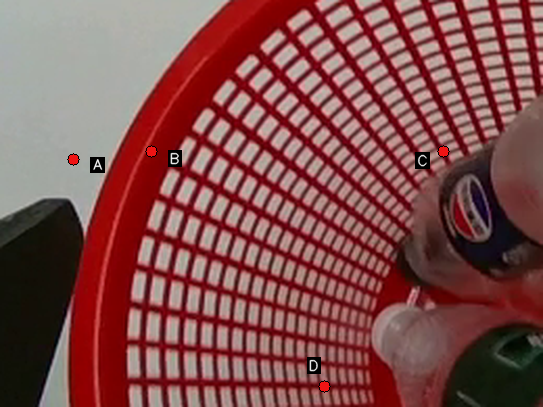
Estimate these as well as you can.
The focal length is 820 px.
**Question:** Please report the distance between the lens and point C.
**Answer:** About 37.6 cm from the camera.

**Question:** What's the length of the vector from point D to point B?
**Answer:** I'd say 15.3 cm.

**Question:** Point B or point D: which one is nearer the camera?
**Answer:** Point B is nearer.

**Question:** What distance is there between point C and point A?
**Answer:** Roughly 27.5 cm in a straight line.

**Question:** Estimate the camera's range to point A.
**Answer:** Depth: 55.4 cm.

